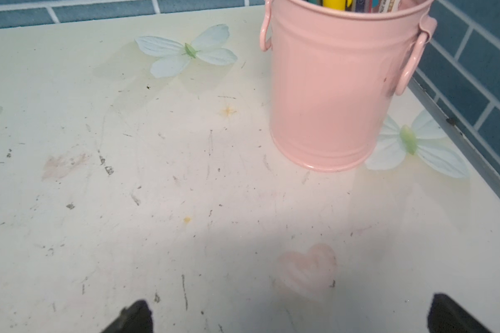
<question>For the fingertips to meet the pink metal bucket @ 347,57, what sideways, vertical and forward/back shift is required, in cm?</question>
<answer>Right by 3.3 centimeters, up by 6.2 centimeters, forward by 9.2 centimeters.</answer>
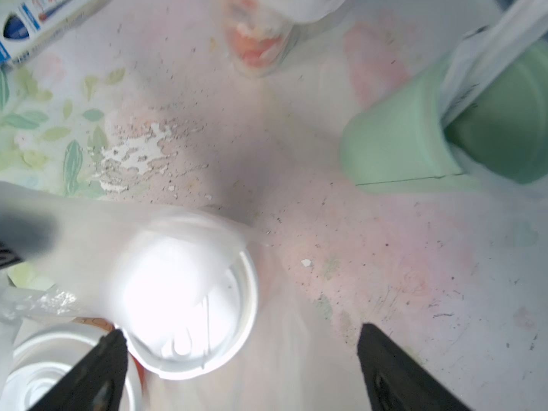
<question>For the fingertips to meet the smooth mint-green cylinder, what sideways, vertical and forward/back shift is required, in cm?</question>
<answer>Right by 23.8 centimeters, up by 3.4 centimeters, forward by 15.8 centimeters.</answer>
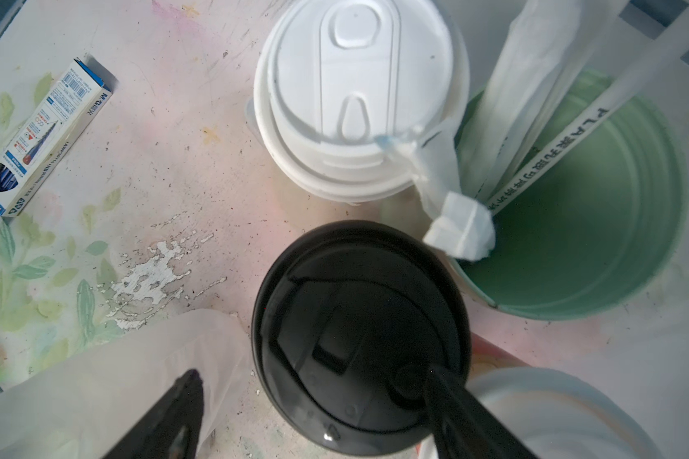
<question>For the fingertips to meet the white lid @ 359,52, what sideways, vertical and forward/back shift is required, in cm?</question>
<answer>Right by 1.9 centimeters, up by 9.4 centimeters, forward by 5.9 centimeters.</answer>
